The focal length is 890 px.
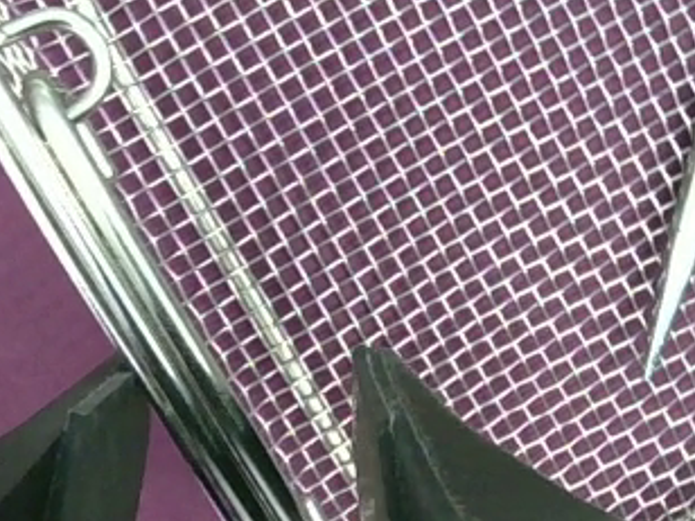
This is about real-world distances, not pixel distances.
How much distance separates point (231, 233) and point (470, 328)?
0.059 m

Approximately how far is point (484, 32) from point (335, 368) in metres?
0.079

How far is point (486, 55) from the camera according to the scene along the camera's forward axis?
0.191m

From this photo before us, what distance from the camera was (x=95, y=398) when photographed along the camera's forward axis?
11.3 cm

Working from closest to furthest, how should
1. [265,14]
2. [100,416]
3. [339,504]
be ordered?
1. [100,416]
2. [265,14]
3. [339,504]

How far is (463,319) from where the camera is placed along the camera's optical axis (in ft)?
0.665

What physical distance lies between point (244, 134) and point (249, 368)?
0.050 meters

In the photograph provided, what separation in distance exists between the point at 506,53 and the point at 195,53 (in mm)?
66

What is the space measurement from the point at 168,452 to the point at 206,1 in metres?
0.100

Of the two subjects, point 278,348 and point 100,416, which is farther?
point 278,348

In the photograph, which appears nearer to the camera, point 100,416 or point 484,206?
point 100,416

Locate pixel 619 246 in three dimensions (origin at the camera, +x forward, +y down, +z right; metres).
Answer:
(0.205, -0.003, 0.061)

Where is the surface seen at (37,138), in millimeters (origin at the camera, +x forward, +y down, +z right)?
(124, -17, -44)

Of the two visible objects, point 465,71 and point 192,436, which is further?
point 465,71

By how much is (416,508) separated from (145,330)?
0.058m

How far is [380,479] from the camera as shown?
109 mm

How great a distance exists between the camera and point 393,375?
12.7 centimetres

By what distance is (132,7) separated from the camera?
6.79 inches

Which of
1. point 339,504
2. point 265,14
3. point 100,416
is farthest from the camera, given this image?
point 339,504

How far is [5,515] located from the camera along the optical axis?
0.077m

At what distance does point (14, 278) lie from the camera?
0.186m

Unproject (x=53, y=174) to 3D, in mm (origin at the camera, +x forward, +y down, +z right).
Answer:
(124, -12, -42)

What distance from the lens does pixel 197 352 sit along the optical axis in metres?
0.130
